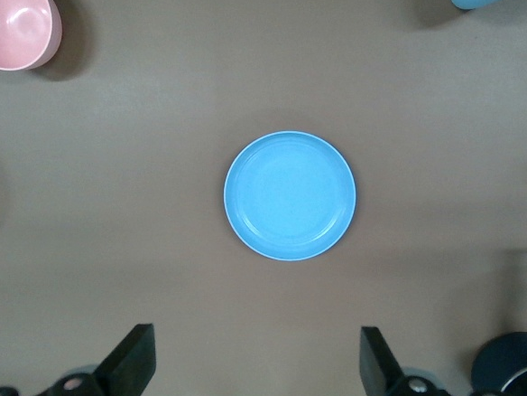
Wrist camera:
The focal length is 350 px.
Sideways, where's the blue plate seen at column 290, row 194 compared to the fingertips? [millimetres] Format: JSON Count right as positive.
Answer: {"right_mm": 24}
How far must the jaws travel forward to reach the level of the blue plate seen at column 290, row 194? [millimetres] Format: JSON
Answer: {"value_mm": 383}
